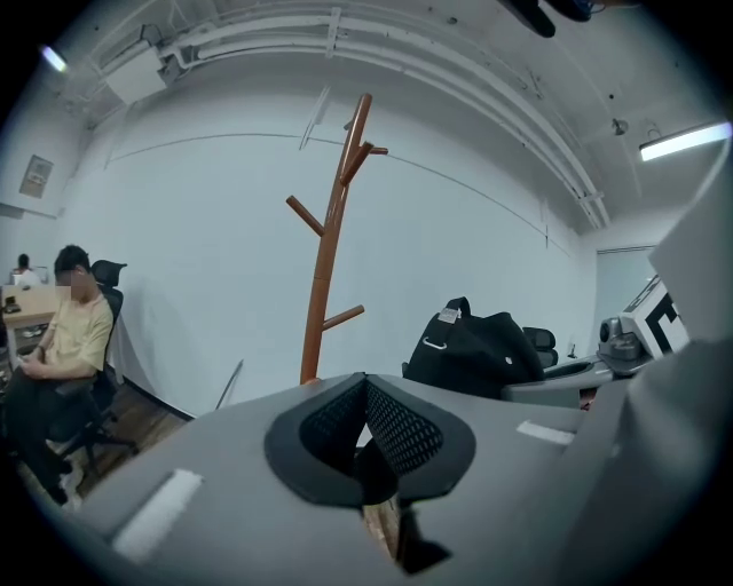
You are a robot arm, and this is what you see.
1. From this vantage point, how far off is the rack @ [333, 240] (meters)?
The depth is 0.298 m.
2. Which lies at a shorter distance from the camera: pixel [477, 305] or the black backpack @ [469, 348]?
It's the black backpack @ [469, 348].
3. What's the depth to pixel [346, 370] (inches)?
It's roughly 37.5 in from the lens.
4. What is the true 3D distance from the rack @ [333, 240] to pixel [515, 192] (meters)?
It comes to 1.984 m.
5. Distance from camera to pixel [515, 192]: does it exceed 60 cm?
yes
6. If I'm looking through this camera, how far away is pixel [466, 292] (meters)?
It's roughly 1.108 m from the lens.
